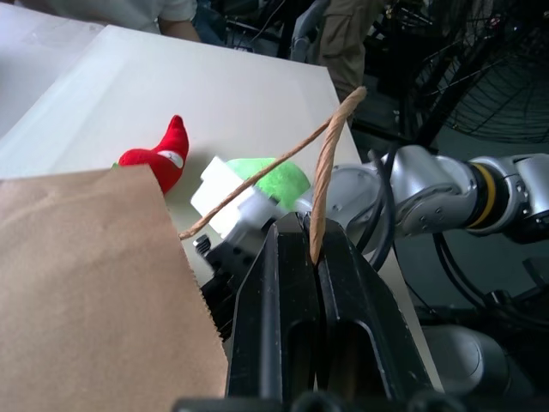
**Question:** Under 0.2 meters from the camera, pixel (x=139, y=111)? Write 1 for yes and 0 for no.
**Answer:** 0

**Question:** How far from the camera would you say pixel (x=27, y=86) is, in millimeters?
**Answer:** 389 millimeters.

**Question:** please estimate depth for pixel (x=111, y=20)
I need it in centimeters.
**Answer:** 70.6 centimeters.

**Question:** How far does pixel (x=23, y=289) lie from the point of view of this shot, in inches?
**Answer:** 4.8 inches.

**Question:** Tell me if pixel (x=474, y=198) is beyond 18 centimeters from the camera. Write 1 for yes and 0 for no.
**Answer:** 1

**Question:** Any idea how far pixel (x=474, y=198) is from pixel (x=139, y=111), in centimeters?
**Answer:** 36.2 centimeters.

